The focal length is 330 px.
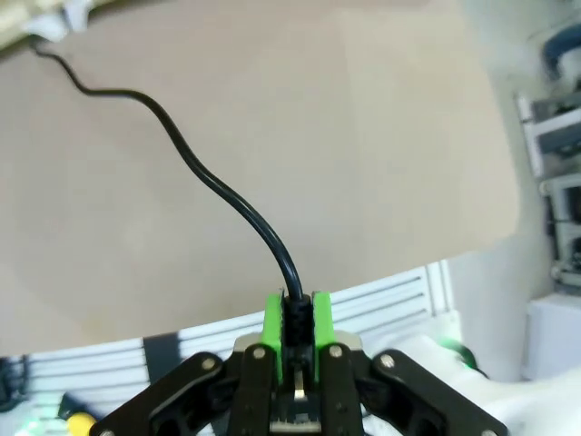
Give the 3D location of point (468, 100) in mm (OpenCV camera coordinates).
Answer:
(257, -182, 405)

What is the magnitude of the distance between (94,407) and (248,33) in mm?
623

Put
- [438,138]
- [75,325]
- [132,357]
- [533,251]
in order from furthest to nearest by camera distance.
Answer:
[533,251], [132,357], [438,138], [75,325]

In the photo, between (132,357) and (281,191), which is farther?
(132,357)

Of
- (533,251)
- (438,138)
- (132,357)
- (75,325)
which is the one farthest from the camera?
(533,251)

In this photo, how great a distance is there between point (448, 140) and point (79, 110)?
469 millimetres

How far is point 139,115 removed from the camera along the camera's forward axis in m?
0.33

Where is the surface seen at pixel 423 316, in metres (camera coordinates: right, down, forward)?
(0.238, 0.162, 0.544)

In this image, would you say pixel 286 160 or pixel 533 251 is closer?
pixel 286 160

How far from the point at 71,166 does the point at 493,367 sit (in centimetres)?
191.9

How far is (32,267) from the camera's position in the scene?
306 millimetres

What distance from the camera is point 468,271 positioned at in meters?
1.40

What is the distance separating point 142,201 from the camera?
332 mm

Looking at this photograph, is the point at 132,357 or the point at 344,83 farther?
the point at 132,357

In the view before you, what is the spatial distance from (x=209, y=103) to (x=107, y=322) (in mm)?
273

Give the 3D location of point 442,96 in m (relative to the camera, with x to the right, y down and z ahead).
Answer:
(0.209, -0.178, 0.397)

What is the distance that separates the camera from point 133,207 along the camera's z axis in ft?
1.08

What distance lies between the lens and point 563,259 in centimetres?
138.9

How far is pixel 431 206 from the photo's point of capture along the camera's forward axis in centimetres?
38.7

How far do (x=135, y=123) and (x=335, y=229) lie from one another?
256 millimetres

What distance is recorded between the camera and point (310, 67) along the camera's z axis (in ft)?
1.20

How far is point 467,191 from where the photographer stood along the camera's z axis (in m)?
0.40

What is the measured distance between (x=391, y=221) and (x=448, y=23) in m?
0.34
